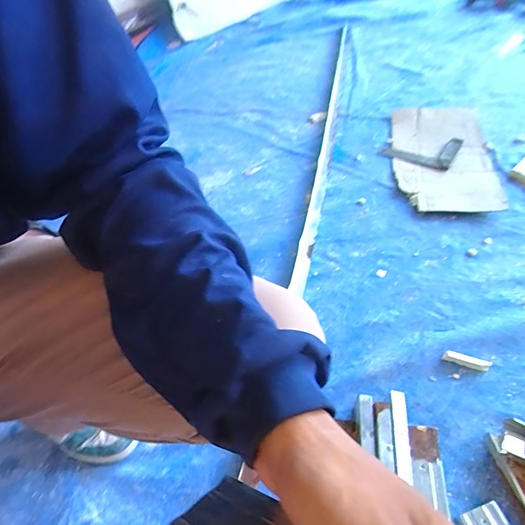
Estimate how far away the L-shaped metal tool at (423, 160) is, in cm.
105.4
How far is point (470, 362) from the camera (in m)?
0.612
